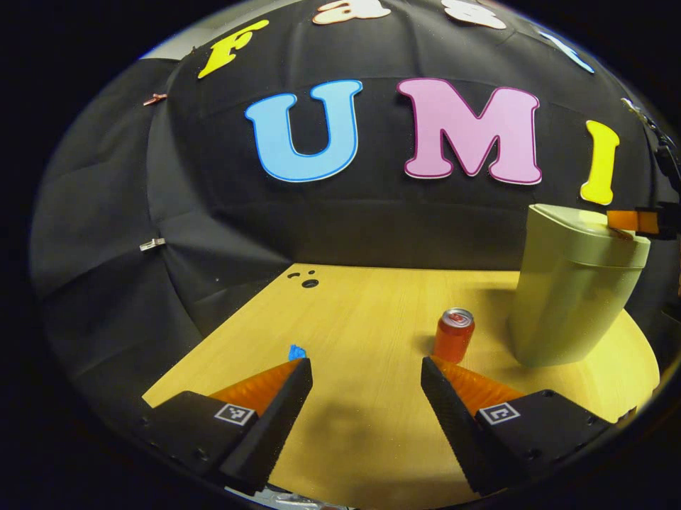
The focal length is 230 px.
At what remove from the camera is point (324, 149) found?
1.705 ft

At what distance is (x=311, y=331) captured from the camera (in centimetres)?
46.9

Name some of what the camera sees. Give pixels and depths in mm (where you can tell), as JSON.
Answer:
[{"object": "pop can", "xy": [453, 334], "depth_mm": 287}, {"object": "wooden table", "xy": [360, 439]}, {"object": "garbage bin", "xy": [569, 297]}, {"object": "crumpled paper", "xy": [297, 351], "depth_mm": 401}]

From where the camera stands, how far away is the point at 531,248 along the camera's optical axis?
281mm

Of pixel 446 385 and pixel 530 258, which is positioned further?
pixel 530 258

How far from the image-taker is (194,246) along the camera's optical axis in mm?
715

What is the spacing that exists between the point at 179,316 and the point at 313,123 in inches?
33.40

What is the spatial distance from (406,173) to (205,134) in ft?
2.224

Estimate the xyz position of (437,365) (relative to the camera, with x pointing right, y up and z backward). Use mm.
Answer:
(62, -83, -123)

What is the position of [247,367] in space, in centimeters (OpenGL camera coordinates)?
(-18.9, -24.7, -36.8)

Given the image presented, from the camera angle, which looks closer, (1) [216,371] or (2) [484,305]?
(1) [216,371]

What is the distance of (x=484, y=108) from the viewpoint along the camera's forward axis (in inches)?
13.08

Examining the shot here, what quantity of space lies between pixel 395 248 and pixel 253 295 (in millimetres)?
572

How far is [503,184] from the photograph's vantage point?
417 mm

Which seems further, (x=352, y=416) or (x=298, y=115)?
(x=298, y=115)

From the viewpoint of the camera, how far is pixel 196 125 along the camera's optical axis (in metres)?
0.557

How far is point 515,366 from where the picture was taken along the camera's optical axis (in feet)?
0.880

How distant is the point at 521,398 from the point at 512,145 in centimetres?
56.5
